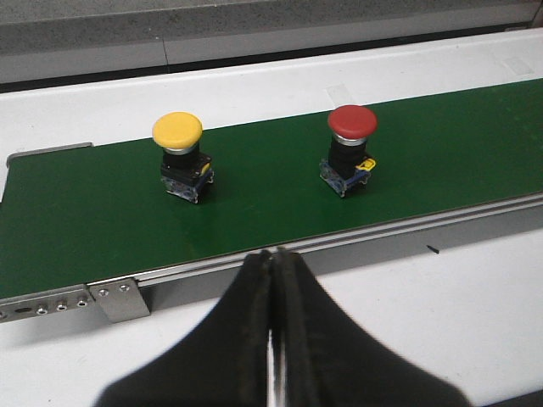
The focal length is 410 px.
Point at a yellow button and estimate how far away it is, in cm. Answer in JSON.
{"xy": [178, 131], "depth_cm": 32.1}
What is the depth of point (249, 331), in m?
0.077
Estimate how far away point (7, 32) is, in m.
0.502
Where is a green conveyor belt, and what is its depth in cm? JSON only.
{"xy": [89, 215], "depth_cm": 35.7}
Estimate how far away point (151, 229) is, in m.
0.349
